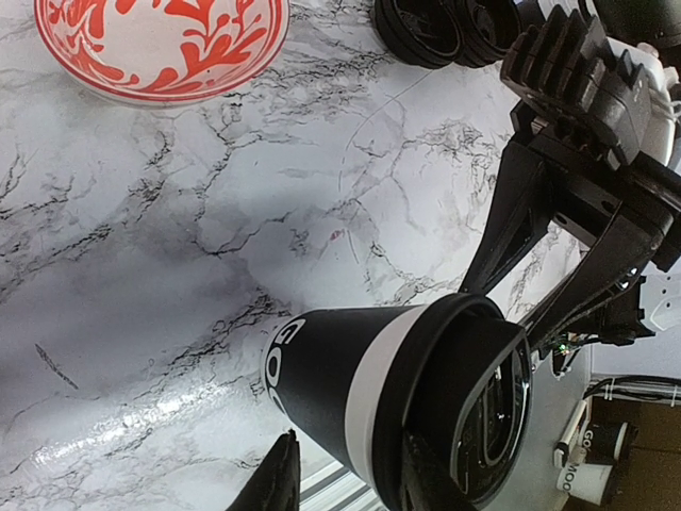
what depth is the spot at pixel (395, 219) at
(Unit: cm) About 25.9 centimeters from the camera.
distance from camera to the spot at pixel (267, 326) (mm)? About 195 millimeters.
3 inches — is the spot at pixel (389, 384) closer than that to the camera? no
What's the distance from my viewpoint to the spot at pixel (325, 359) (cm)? Depth: 14.0 centimeters.
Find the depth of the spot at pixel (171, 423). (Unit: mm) That's 158 millimeters.
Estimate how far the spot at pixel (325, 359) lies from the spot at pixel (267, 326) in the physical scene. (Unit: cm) It comes to 6.6 centimeters.
